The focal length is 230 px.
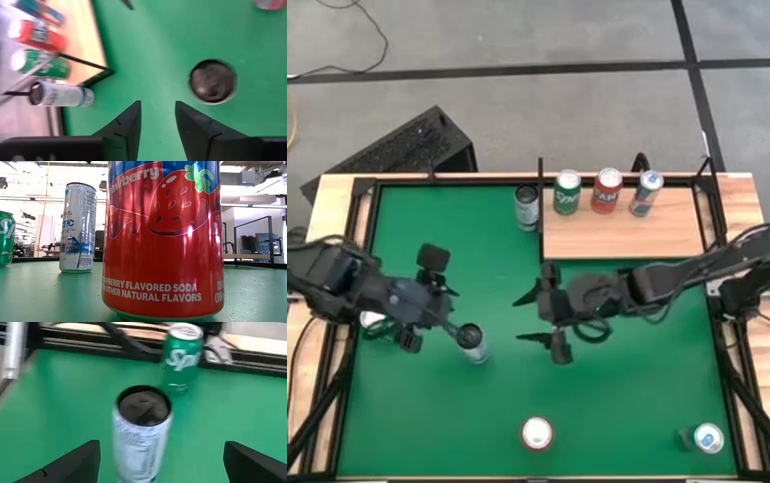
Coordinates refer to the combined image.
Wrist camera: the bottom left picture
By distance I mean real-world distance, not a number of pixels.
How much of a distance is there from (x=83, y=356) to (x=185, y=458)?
320mm

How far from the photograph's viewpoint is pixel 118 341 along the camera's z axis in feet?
1.65

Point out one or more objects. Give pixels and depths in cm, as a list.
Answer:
- Sprite can [181, 356]: 38.7 cm

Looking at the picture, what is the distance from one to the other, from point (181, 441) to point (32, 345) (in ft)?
1.29

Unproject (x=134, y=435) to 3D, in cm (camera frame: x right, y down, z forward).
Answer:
(-0.8, 3.1, 21.6)

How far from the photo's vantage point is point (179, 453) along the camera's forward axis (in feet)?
1.21

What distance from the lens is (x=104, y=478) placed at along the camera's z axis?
0.33m

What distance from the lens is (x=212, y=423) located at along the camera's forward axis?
41.8cm

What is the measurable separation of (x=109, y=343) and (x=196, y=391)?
23.2 cm

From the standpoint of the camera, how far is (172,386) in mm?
440

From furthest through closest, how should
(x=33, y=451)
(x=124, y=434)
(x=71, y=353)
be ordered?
1. (x=71, y=353)
2. (x=33, y=451)
3. (x=124, y=434)

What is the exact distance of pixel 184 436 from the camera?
1.286 ft

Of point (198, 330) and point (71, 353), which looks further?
point (71, 353)

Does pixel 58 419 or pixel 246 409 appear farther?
pixel 246 409

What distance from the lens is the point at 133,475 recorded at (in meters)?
0.27

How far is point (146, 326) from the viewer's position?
24.13 inches

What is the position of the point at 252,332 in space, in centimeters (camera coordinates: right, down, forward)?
(115.4, -73.2, 247.6)

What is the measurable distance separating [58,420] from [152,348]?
0.28 meters
